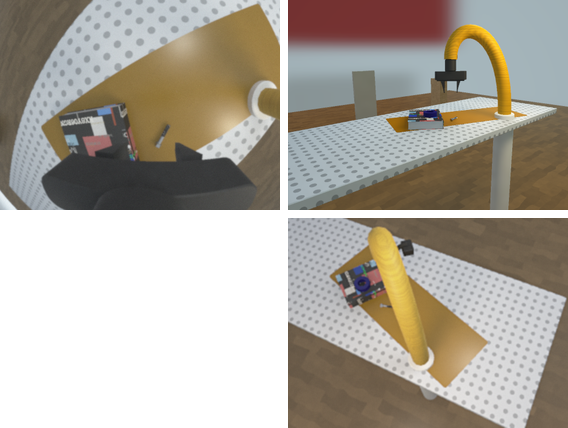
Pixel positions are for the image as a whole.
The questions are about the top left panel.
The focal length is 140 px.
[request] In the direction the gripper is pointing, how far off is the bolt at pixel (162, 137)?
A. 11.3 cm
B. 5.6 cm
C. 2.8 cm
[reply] A. 11.3 cm
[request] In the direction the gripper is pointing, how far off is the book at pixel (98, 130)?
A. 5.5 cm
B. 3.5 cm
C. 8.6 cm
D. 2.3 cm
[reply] C. 8.6 cm
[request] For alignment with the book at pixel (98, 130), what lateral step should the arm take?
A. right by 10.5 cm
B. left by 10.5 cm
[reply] B. left by 10.5 cm
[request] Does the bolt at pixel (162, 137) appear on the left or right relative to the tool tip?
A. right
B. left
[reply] A. right
